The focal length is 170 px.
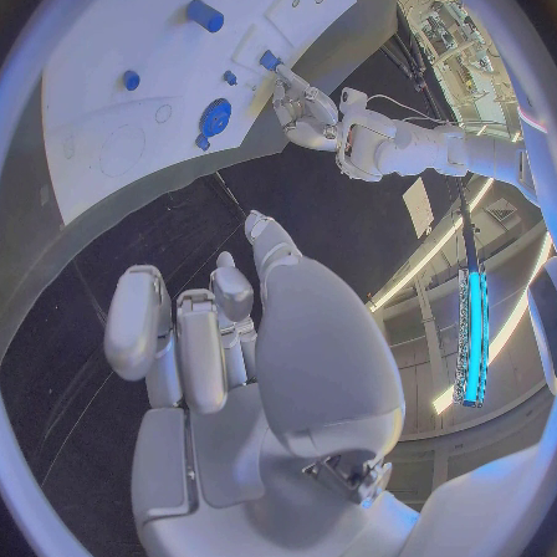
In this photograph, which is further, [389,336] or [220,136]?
[389,336]

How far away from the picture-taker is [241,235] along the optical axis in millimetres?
1041

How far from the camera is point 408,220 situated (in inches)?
40.20

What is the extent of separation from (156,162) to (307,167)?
3.209 ft

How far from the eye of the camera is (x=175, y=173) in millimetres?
274

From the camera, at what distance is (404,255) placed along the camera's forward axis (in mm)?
1097

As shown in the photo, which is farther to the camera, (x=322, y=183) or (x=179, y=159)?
(x=322, y=183)

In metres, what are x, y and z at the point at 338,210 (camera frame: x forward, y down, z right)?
(1.067, -0.368, 0.408)

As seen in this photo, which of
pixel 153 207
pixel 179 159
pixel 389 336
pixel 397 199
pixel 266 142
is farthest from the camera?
pixel 389 336

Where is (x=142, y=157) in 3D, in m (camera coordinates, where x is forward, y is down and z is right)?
(0.170, -0.140, -0.194)

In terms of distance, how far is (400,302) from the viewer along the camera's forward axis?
2711 mm

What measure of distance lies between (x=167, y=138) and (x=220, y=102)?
98mm

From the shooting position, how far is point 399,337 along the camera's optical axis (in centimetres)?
263.2

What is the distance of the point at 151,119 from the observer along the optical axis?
0.138 m

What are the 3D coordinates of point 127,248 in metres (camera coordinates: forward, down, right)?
(0.584, -0.116, -0.694)

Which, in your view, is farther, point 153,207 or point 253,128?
point 153,207

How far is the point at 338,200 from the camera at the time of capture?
1.048 metres

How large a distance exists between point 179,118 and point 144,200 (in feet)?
0.470

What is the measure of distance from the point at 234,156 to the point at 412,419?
365.3cm

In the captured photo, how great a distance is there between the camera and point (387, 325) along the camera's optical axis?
9.558 feet

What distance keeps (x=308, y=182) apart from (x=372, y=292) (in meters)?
0.814

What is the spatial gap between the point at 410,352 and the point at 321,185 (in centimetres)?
297.4

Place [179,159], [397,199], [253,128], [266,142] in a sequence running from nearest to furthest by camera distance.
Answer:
1. [179,159]
2. [253,128]
3. [266,142]
4. [397,199]
